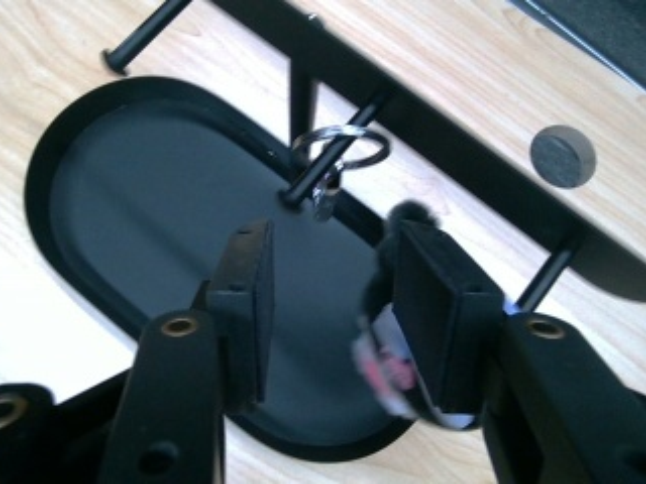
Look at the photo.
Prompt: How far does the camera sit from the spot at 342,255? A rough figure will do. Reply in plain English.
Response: The spot at 342,255 sits about 30cm away.

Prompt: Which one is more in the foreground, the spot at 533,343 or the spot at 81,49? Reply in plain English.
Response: That would be the spot at 533,343.

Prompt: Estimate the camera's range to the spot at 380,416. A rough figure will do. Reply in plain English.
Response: Looks like 29cm.

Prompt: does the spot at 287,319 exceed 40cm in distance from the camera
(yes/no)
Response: No

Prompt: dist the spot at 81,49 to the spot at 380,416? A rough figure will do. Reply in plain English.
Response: Roughly 34cm in a straight line.

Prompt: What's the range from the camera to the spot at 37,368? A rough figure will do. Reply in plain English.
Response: It's 28cm away.

